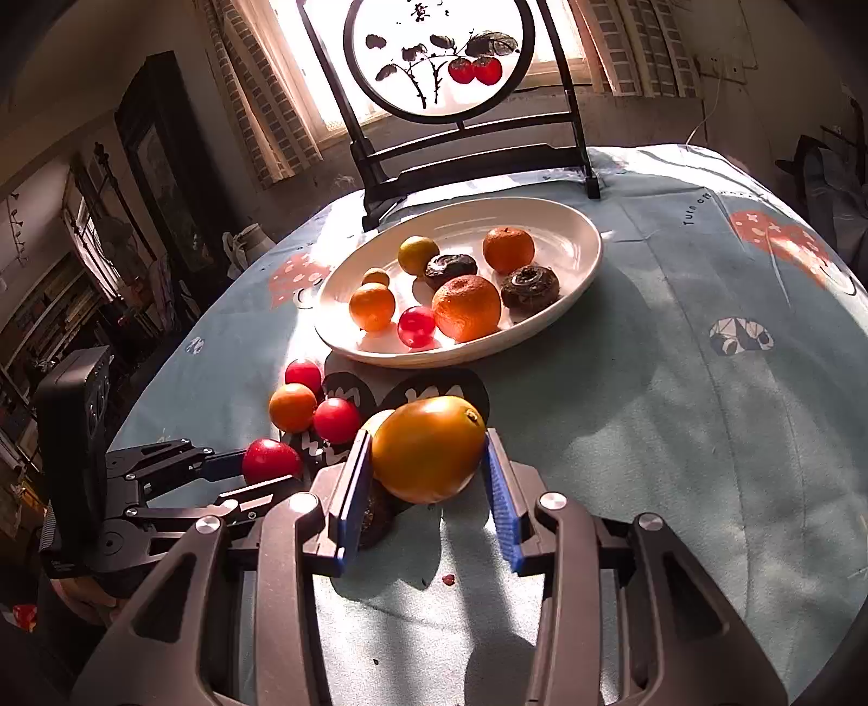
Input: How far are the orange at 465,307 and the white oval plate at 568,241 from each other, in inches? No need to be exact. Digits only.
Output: 6
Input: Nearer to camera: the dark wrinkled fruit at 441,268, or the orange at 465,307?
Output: orange
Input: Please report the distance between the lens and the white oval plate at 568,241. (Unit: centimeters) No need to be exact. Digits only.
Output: 27
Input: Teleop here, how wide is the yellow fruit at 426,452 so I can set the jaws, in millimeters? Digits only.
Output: 38
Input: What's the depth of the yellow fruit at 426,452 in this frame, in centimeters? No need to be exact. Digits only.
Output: 10
